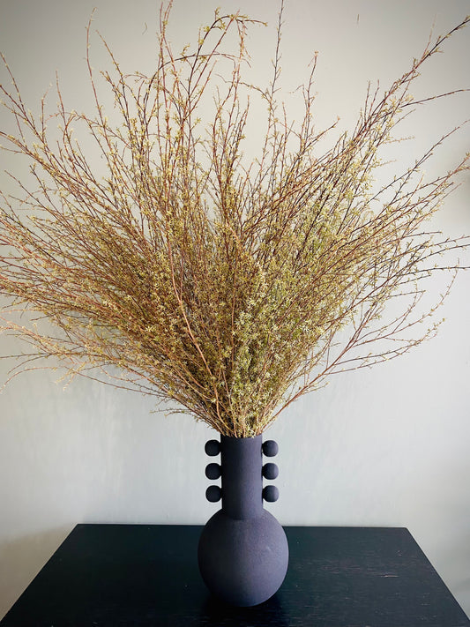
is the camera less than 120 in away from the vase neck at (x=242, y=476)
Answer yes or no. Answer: Yes.
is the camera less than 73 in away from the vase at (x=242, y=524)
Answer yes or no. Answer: Yes.
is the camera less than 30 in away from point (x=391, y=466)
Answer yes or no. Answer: No.
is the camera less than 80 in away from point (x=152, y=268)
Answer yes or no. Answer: Yes.
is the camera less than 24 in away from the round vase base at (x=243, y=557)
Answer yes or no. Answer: No.
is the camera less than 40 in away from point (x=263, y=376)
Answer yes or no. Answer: No.
